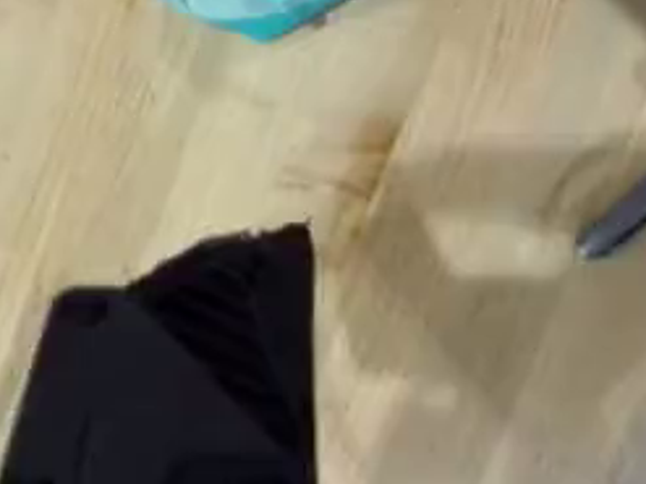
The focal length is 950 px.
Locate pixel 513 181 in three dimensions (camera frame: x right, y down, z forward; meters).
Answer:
(0.083, -0.026, 0.411)

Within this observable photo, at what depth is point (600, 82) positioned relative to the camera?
0.403 metres

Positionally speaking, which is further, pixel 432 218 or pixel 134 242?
pixel 134 242

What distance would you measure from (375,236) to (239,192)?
6.7cm

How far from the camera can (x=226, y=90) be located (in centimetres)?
44.2

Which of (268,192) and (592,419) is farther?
(268,192)

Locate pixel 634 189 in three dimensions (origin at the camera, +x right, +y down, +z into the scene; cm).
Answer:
(12.9, -2.2, 39.4)

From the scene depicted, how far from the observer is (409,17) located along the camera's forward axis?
0.422 m

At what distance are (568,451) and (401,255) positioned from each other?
0.354 ft

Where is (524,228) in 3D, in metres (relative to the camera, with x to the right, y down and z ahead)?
(0.087, -0.006, 0.411)

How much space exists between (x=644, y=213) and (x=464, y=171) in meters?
0.077

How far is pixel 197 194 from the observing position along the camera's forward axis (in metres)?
0.446

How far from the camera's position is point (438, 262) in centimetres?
41.9

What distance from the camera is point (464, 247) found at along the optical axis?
0.417 meters

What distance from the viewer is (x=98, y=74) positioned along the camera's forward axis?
1.500 feet

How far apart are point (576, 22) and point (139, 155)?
0.209m

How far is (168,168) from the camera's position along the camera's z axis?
17.68 inches

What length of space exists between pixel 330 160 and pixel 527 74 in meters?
0.095

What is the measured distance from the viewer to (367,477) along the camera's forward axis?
0.428 meters

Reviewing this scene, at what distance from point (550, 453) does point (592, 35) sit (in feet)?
0.586
